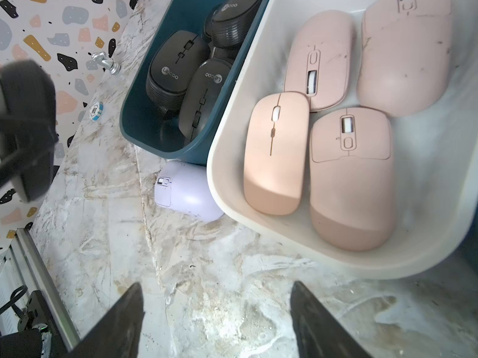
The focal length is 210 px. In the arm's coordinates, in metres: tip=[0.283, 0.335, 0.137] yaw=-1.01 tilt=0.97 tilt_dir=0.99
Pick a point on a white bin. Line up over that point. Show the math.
White bin: pixel (445, 139)
Going straight down, the gripper lands at: (285, 280)
Error right in the picture ≈ 0.127 m
Error up in the picture ≈ 0.090 m
Picture right, in the arm's axes = (cos(yaw), sin(yaw)) = (cos(-1.01), sin(-1.01)) = (0.532, -0.847)
Picture up, in the arm's axes = (-sin(yaw), cos(yaw)) = (0.847, 0.532)
Move = error right · picture right + error up · picture up = 0.127 · (0.532, -0.847) + 0.090 · (0.847, 0.532) = (0.144, -0.060) m
Goal = tip + move = (0.283, 0.335) + (0.144, -0.060) = (0.427, 0.275) m
Length of the move = √(0.144² + (-0.060)²) = 0.156 m
Lined up before moving (within 0.02 m)? 0.156 ≥ 0.02, so no
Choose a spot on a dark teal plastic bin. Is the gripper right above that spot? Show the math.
Dark teal plastic bin: pixel (155, 135)
Going straight down, the gripper lands at: (285, 280)
Error right in the picture ≈ -0.169 m
Error up in the picture ≈ 0.184 m
Picture right, in the arm's axes = (cos(yaw), sin(yaw)) = (cos(-1.01), sin(-1.01)) = (0.532, -0.847)
Picture up, in the arm's axes = (-sin(yaw), cos(yaw)) = (0.847, 0.532)
Move = error right · picture right + error up · picture up = -0.169 · (0.532, -0.847) + 0.184 · (0.847, 0.532) = (0.066, 0.241) m
Goal = tip + move = (0.283, 0.335) + (0.066, 0.241) = (0.349, 0.576) m
Length of the move = √(0.066² + 0.241²) = 0.250 m
Lined up (within 0.02 m)? 0.250 ≥ 0.02, so no
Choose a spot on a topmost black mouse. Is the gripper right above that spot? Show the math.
Topmost black mouse: pixel (233, 18)
Going straight down, the gripper lands at: (285, 280)
Error right in the picture ≈ -0.008 m
Error up in the picture ≈ 0.240 m
Picture right, in the arm's axes = (cos(yaw), sin(yaw)) = (cos(-1.01), sin(-1.01)) = (0.532, -0.847)
Picture up, in the arm's axes = (-sin(yaw), cos(yaw)) = (0.847, 0.532)
Move = error right · picture right + error up · picture up = -0.008 · (0.532, -0.847) + 0.240 · (0.847, 0.532) = (0.199, 0.134) m
Goal = tip + move = (0.283, 0.335) + (0.199, 0.134) = (0.482, 0.469) m
Length of the move = √(0.199² + 0.134²) = 0.240 m
Lined up (within 0.02 m)? 0.240 ≥ 0.02, so no
